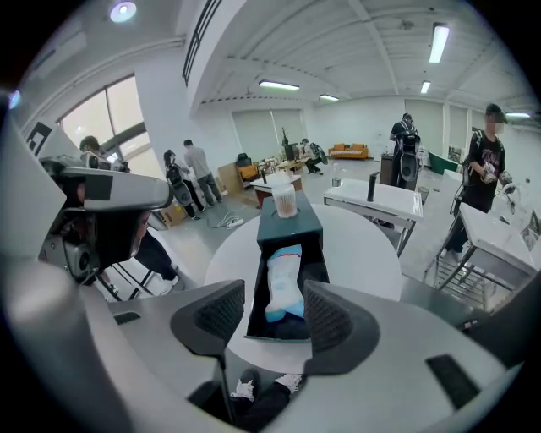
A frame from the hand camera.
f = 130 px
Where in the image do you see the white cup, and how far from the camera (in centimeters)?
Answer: 283,200, 31 centimetres
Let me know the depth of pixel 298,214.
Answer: 34 centimetres.
